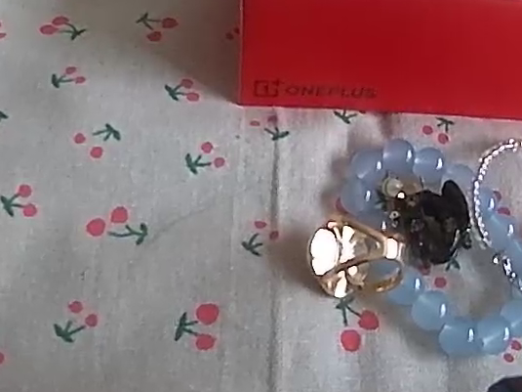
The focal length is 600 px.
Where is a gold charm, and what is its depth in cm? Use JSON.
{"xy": [344, 249], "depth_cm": 17.7}
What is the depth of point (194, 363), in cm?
15.9
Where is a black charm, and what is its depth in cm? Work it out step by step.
Location: (431, 219)
Endpoints: (424, 189), (442, 264)
Apparent size = √((442 - 424)² + (264 - 189)²) = 77 px
Real size ≈ 2.4 cm
Distance from the camera = focal length × real size / apparent size = 600 × 2.4 / 77 = 18.7 cm
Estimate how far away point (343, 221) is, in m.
0.182
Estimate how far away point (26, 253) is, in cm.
17.5
